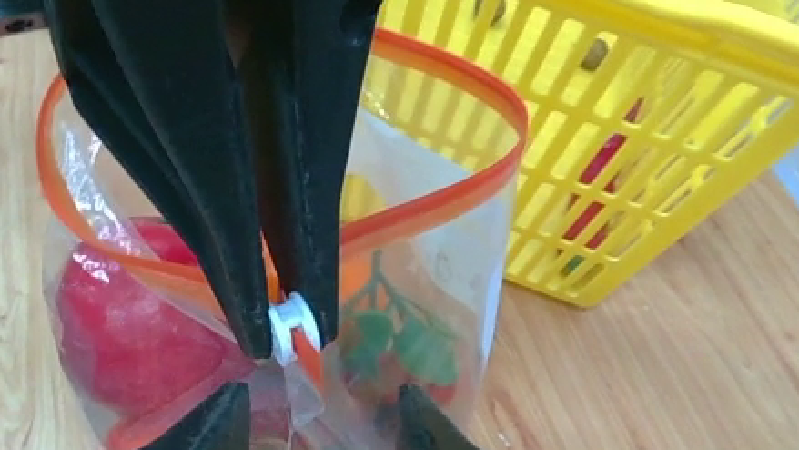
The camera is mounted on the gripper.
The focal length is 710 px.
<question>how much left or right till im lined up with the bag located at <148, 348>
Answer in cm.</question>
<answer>Left: 5.8 cm</answer>
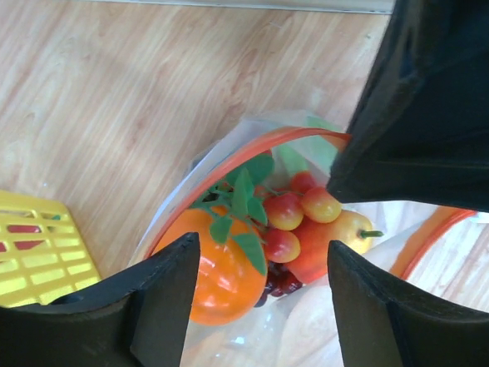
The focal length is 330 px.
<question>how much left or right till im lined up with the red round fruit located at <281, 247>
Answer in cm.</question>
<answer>Right: 1.2 cm</answer>
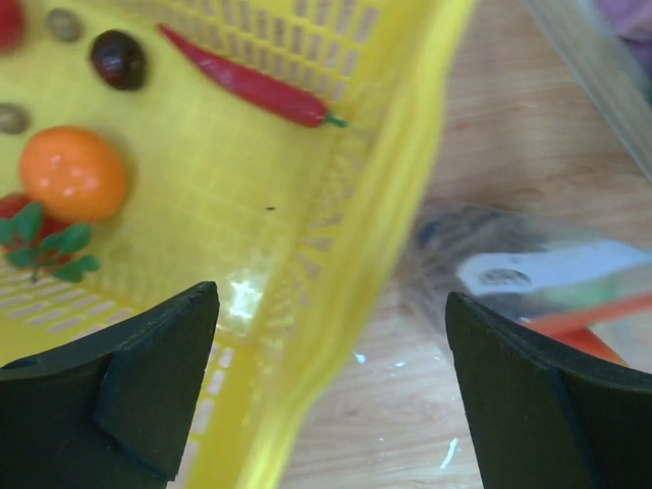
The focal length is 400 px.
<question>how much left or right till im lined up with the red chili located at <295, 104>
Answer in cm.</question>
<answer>Left: 3.9 cm</answer>
